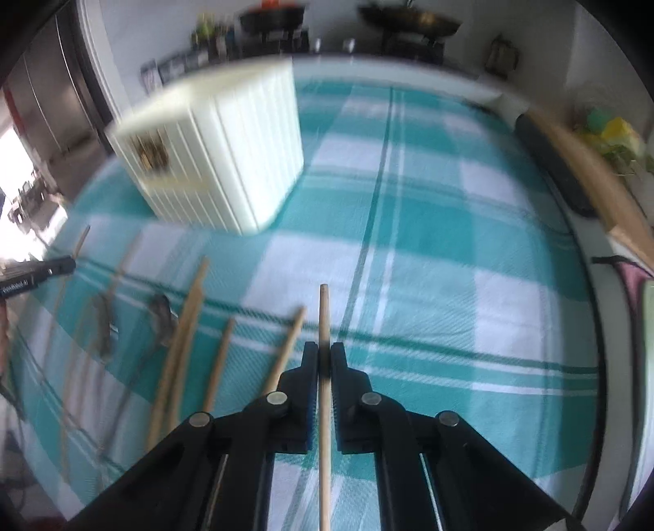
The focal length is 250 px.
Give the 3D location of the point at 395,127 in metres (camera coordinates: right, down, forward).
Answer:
(0.108, -0.230, 0.310)

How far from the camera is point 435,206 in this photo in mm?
226

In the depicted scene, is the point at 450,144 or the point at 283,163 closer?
the point at 283,163

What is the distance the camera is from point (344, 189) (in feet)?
0.79

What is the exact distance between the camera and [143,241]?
230 mm

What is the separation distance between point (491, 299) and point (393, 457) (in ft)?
0.58

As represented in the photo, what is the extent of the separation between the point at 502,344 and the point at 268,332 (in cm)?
18.1

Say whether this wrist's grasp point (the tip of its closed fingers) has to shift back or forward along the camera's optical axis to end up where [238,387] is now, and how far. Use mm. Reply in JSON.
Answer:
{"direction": "forward", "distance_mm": 27}

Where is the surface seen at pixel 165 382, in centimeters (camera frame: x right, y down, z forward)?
(-12.0, 7.7, 15.5)

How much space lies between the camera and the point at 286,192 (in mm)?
237

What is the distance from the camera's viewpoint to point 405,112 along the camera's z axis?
34.1 centimetres

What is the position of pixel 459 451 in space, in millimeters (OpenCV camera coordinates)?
(35, 43, 46)

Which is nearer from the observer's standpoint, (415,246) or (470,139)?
(415,246)

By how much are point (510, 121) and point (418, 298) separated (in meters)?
0.48

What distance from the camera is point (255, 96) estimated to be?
0.13 m

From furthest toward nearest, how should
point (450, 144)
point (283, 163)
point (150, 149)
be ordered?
point (450, 144), point (283, 163), point (150, 149)

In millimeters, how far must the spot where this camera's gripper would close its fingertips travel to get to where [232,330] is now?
83

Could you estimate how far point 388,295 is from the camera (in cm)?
18.3

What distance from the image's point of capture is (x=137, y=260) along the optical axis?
0.713ft

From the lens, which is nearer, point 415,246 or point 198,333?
point 198,333

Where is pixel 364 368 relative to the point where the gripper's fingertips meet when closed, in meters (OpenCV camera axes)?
(0.027, 0.020, 0.029)

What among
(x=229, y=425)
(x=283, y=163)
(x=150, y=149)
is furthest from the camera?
(x=283, y=163)

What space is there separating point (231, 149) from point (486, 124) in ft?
1.56

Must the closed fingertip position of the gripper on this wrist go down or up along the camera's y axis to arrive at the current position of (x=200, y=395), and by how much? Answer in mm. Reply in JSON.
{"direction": "down", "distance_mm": 45}

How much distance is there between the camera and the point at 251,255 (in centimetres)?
20.9

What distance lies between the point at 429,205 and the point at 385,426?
222 millimetres

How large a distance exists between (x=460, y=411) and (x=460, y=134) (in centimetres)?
38.6
